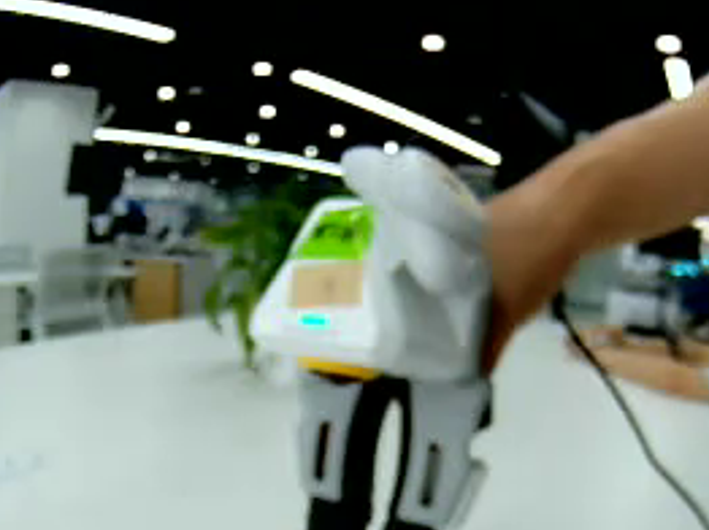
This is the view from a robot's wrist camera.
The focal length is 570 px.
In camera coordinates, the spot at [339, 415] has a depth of 23.8 centimetres.
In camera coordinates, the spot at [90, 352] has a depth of 95.4 centimetres.
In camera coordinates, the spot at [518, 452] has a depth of 56.8 centimetres.
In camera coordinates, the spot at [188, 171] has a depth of 637.9 centimetres.
